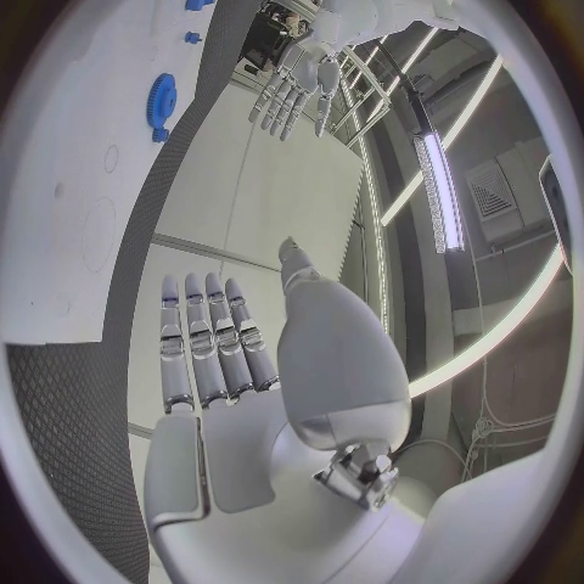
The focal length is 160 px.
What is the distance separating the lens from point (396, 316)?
167.6 cm

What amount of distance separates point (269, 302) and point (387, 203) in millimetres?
1863

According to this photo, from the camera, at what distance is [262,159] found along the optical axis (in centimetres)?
85.2

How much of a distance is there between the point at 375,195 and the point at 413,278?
36.99 inches

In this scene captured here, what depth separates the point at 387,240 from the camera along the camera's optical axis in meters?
1.69

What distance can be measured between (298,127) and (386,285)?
5.148ft

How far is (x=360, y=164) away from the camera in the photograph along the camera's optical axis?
1.08m

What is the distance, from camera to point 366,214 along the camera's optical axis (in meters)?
1.95

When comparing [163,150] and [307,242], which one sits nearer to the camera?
[163,150]

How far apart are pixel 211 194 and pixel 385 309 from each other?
1.88 metres

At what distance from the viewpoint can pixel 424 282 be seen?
148.7cm

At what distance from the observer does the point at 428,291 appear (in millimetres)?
1430

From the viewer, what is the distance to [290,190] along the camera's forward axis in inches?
37.63

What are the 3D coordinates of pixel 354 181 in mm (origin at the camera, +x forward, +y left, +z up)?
(1100, -531, 678)

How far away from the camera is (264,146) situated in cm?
83.3

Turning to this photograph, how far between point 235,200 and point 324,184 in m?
0.60

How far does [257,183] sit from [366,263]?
167.3 cm

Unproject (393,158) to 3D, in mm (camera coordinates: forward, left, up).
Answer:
(1617, -1417, 1399)

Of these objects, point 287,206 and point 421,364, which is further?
point 421,364

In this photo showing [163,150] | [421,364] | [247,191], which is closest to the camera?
[163,150]

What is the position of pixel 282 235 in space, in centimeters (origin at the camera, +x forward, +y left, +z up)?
(101.1, 2.0, 28.1)

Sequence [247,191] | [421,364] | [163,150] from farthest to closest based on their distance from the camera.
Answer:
[421,364]
[247,191]
[163,150]
